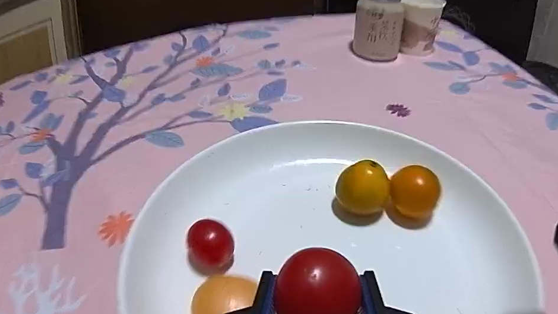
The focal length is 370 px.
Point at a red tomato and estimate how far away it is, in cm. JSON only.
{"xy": [316, 285], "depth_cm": 10.6}
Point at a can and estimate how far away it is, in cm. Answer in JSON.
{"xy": [379, 12], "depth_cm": 42.3}
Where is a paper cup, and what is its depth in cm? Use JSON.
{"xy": [422, 7], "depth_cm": 43.7}
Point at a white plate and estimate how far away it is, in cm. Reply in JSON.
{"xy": [465, 272], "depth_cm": 23.1}
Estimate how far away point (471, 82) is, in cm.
44.4
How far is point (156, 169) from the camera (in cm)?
29.5
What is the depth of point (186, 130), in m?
0.338
